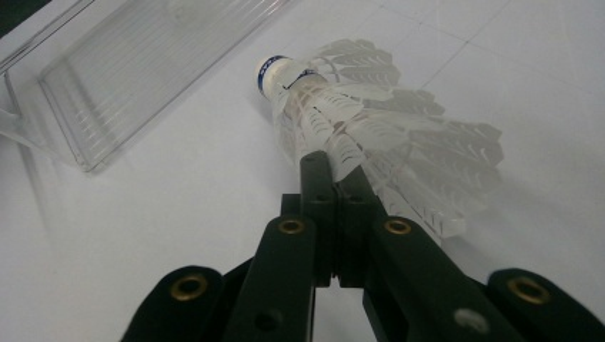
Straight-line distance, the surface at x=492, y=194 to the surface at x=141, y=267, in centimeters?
~17.0 cm
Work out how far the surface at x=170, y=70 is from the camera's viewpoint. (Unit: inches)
~8.9 in
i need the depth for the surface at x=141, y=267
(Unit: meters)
~0.164 m
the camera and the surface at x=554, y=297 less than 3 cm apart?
No
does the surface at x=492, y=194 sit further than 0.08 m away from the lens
Yes
